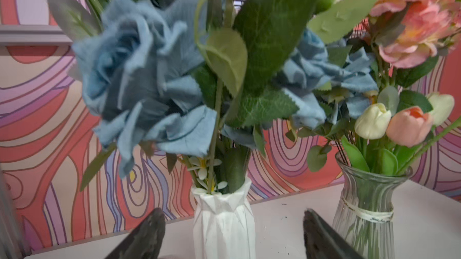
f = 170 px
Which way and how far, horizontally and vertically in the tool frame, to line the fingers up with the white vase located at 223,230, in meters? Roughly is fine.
Left: 0.01 m, down: 0.09 m

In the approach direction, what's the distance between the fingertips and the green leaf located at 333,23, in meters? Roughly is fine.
0.11 m

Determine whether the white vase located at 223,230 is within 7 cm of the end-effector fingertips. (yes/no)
No

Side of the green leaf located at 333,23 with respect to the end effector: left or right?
Right

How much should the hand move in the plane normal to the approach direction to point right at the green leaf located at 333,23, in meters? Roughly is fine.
Right: 0.09 m, up: 0.09 m

